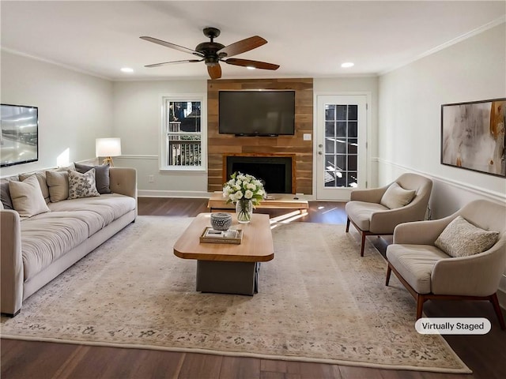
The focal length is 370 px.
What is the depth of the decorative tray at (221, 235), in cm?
311.9
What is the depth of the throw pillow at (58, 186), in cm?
457.0
